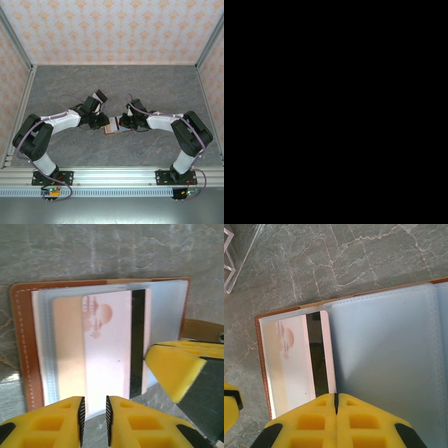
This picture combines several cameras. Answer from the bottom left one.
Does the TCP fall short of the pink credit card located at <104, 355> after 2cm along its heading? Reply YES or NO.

YES

